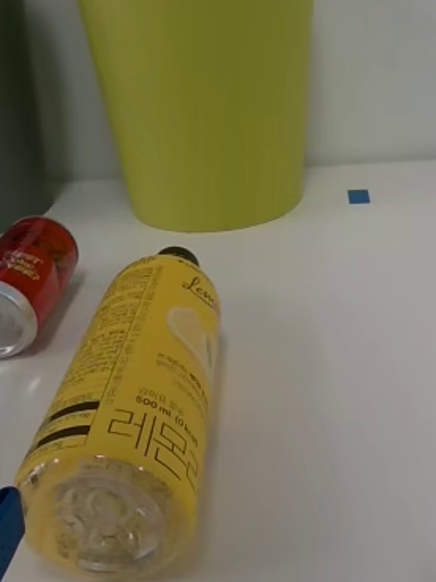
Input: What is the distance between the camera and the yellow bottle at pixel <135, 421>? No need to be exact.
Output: ~213 mm
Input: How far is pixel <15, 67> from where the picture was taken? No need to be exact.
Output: ~536 mm
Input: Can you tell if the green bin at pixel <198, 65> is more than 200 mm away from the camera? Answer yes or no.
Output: yes
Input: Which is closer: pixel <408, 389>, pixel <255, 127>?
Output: pixel <408, 389>
